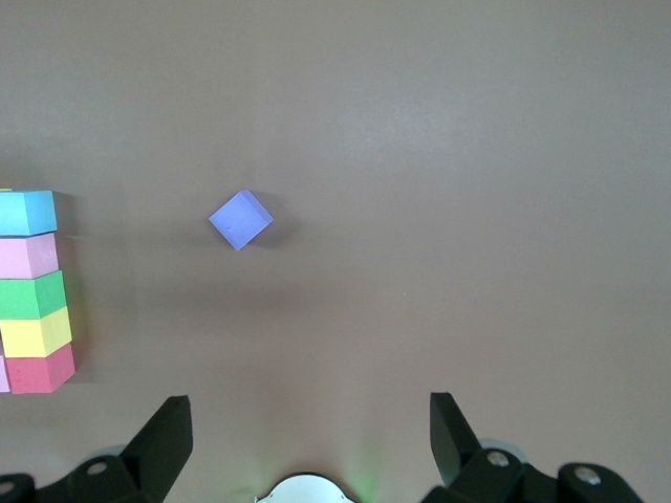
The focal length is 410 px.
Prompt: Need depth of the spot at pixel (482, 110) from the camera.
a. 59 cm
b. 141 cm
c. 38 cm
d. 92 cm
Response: a

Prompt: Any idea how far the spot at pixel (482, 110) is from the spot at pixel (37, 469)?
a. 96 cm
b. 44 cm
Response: a

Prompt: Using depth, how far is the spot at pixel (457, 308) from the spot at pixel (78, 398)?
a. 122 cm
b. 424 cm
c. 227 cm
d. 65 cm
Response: d

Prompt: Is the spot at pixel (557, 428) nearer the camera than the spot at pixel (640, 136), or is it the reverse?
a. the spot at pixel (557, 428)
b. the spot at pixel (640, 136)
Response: b

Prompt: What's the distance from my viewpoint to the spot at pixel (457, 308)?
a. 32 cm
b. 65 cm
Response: b

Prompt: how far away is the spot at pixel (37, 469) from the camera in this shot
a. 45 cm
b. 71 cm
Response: b

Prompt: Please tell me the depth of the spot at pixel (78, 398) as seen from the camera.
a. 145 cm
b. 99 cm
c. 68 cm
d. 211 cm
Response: c

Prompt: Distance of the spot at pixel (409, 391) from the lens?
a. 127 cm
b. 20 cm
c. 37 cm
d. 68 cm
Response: d

